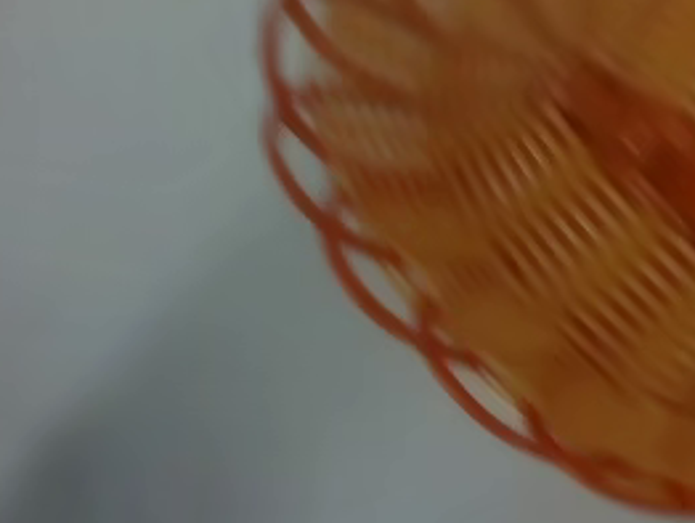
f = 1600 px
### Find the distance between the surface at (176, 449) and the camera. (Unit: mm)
About 361 mm.

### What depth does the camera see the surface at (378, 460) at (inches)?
About 13.2 in.

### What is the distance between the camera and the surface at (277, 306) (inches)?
About 14.3 in.

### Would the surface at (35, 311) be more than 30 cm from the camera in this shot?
Yes.

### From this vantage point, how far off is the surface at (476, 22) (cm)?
About 34.7 cm.

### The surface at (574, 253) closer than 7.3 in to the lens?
No.

